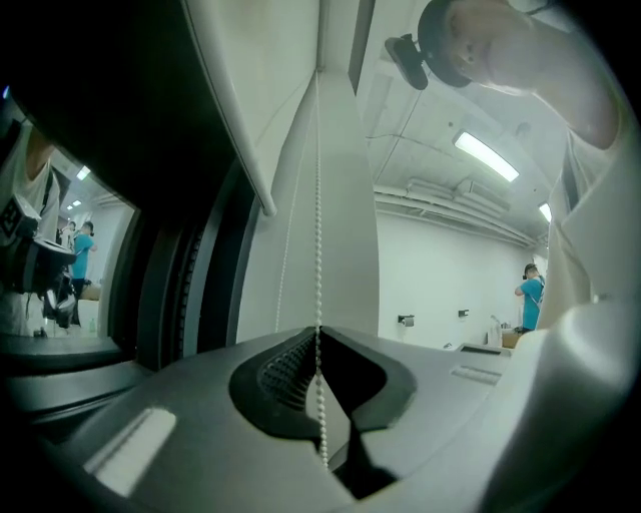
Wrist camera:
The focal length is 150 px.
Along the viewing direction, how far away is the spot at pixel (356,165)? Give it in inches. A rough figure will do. It's about 13 inches away.
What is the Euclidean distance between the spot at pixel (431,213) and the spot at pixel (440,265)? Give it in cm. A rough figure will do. roughly 84 centimetres
